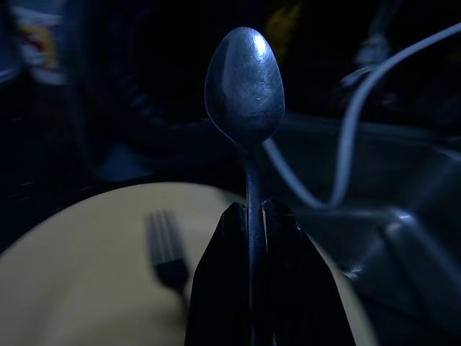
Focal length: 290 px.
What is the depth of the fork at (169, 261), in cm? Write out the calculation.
Physical span ≈ 2.2 cm
Opposite edges: (151, 266), (184, 258)
Apparent span = √((184 − 151)² + (266 − 258)²) = 34 px
Depth = focal length × physical span ÷ apparent span = 290 × 2.2 ÷ 34 = 18.8 cm
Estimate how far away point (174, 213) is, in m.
0.221
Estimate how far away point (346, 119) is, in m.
0.377
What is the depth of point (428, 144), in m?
0.560
